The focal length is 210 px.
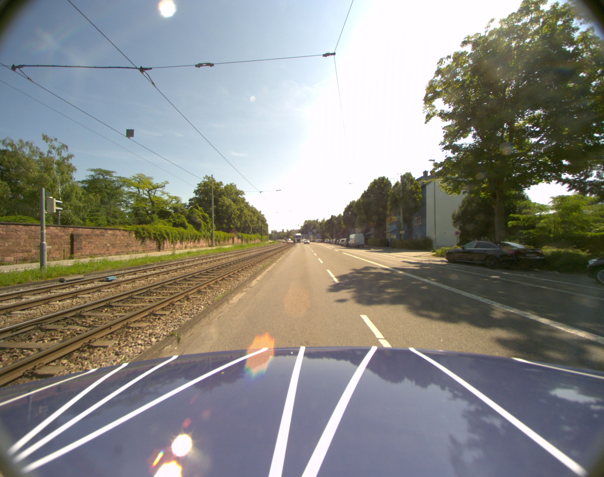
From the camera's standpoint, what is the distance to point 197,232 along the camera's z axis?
29.2 metres

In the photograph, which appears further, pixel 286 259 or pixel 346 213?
pixel 346 213

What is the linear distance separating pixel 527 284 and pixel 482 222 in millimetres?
13977

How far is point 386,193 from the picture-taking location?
3928 cm

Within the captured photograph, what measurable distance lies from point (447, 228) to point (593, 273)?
2628 cm

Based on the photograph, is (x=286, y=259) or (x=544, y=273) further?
(x=286, y=259)

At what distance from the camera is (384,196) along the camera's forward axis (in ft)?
128

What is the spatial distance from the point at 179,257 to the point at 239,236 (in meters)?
36.8

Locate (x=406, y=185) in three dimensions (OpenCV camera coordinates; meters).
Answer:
(14.56, -7.90, 30.02)

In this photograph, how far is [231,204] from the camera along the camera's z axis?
48.5m

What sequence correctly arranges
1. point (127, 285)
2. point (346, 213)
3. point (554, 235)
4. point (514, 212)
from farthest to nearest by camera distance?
point (346, 213)
point (514, 212)
point (554, 235)
point (127, 285)

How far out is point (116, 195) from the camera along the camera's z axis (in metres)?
60.0

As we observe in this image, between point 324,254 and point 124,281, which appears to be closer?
point 124,281

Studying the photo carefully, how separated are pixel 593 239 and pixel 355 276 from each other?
47.9 ft

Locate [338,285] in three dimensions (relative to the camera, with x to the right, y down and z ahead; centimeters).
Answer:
(121, 153, 729)

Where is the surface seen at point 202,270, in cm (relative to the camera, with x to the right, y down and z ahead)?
(-543, 159, 1148)

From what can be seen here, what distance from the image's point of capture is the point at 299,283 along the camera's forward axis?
7728 millimetres

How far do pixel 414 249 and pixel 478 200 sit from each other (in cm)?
1294

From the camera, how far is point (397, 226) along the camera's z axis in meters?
35.0

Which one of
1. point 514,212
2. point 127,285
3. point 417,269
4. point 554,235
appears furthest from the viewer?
point 514,212

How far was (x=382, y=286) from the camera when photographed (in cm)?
706

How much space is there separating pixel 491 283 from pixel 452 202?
28324 mm

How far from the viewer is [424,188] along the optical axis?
31427 mm
